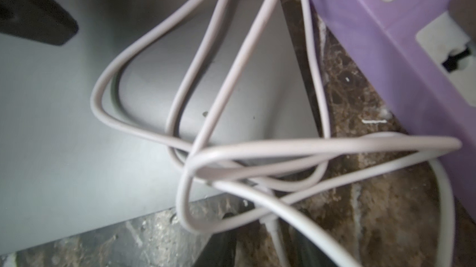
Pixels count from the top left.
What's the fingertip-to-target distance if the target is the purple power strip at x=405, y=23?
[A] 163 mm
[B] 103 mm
B
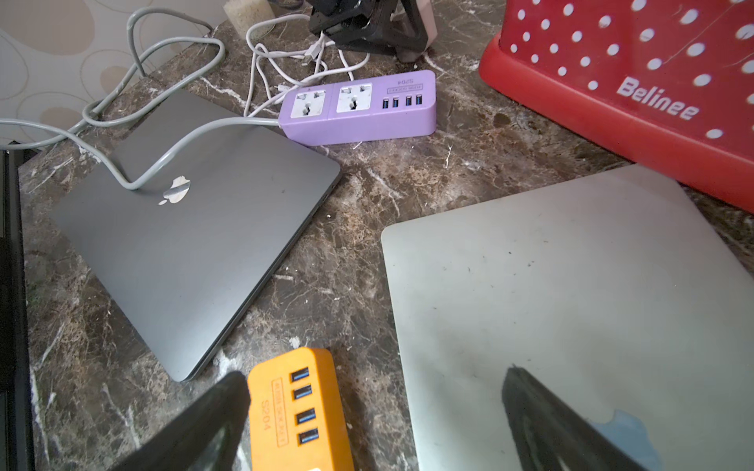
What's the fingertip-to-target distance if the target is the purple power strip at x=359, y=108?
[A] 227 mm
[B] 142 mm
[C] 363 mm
A
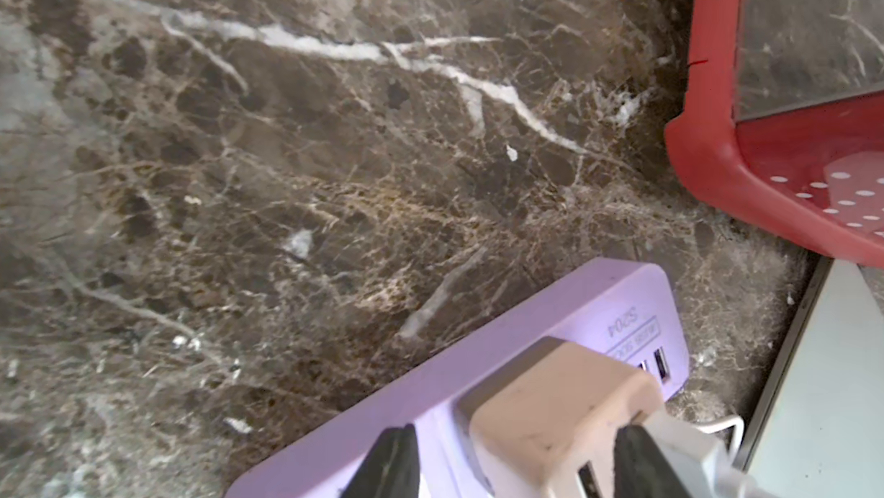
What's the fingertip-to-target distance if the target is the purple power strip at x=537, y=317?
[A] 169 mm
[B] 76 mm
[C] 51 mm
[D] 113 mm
B
